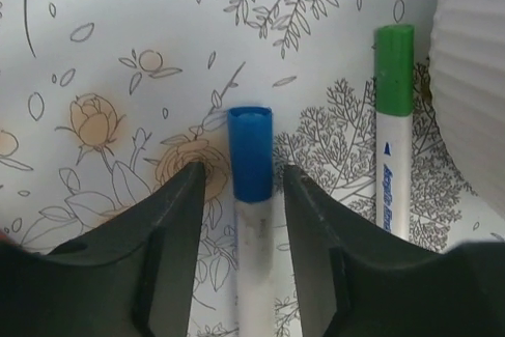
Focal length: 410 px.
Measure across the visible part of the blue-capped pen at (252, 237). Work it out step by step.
True size ≈ 1.4 cm
Edges: (236, 237), (271, 237)
Apparent size = 271 - 236 = 35 px
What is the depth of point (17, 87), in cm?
13.5
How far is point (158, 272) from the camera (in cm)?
7.7
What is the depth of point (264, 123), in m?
0.139
